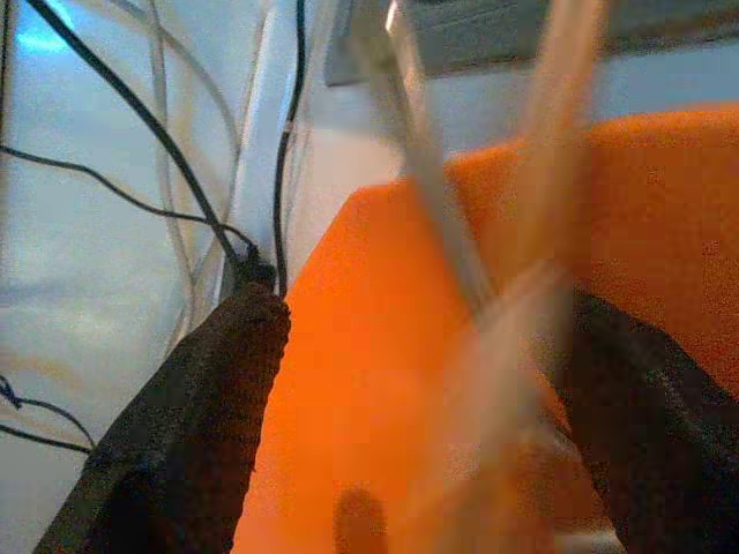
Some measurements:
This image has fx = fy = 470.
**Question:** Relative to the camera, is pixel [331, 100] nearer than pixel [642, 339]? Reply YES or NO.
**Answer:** NO

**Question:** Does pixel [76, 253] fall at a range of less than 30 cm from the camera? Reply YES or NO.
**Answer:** NO

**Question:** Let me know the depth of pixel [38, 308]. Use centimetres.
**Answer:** ~36.3 cm

